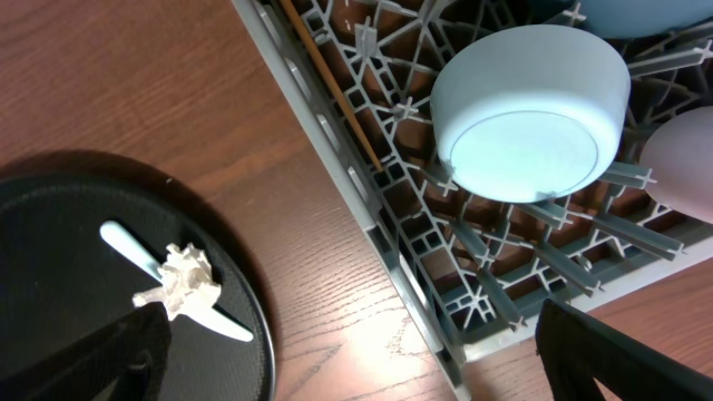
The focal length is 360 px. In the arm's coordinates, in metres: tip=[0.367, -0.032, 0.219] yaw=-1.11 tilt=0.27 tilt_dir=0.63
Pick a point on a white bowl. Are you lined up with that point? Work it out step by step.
White bowl: at (530, 93)
Spot straight below the gripper: (364, 222)
Error right in the image ≈ 0.085 m
Error up in the image ≈ 0.075 m
Image right, in the arm's axes = (cos(yaw), sin(yaw)) = (cos(-1.11), sin(-1.11)) = (0.445, -0.896)
Image up, in the arm's axes = (-sin(yaw), cos(yaw)) = (0.896, 0.445)
Move = error right · image right + error up · image up = 0.085 · (0.445, -0.896) + 0.075 · (0.896, 0.445) = (0.105, -0.043) m
New position = tip + move = (0.367, -0.032) + (0.105, -0.043) = (0.472, -0.075) m
Length of the move = √(0.105² + (-0.043)²) = 0.113 m
Lined up (within 0.02 m)? 0.113 ≥ 0.02, so no
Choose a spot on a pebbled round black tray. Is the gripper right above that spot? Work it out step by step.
Pebbled round black tray: at (70, 283)
Spot straight below the gripper: (364, 222)
Error right in the image ≈ -0.289 m
Error up in the image ≈ -0.090 m
Image right, in the arm's axes = (cos(yaw), sin(yaw)) = (cos(-1.11), sin(-1.11)) = (0.445, -0.896)
Image up, in the arm's axes = (-sin(yaw), cos(yaw)) = (0.896, 0.445)
Move = error right · image right + error up · image up = -0.289 · (0.445, -0.896) + (-0.090) · (0.896, 0.445) = (-0.209, 0.219) m
New position = tip + move = (0.367, -0.032) + (-0.209, 0.219) = (0.158, 0.187) m
Length of the move = √((-0.209)² + 0.219²) = 0.303 m
Lined up (within 0.02 m)? 0.303 ≥ 0.02, so no
